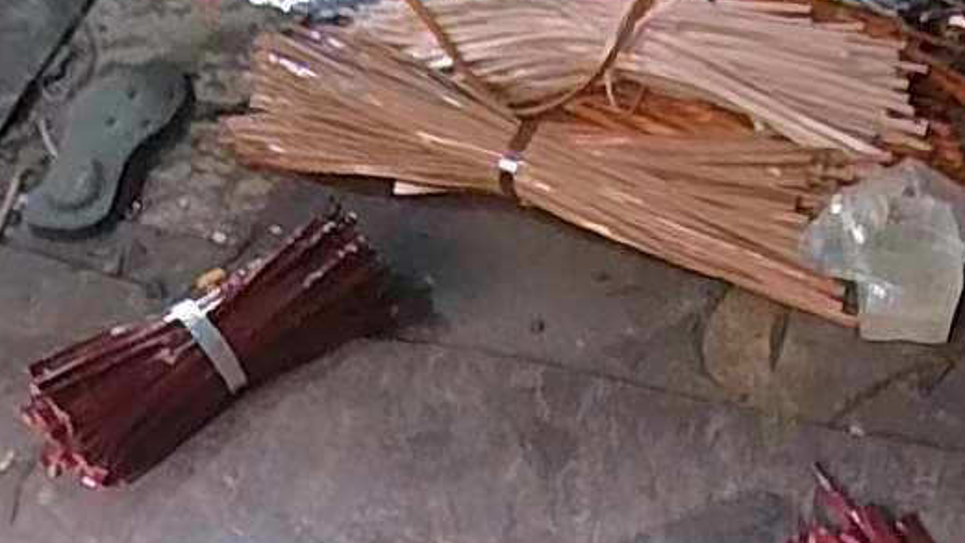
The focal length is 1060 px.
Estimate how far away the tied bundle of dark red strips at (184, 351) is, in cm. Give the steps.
Endpoints: (42, 456), (389, 277)
Real size ~ 26.8 cm
Size in the image = sqrt((389 - 42)**2 + (456 - 277)**2) = 390 px
Distance = focal length * real size / size in the image = 1060 * 26.8 / 390 = 72.8 cm
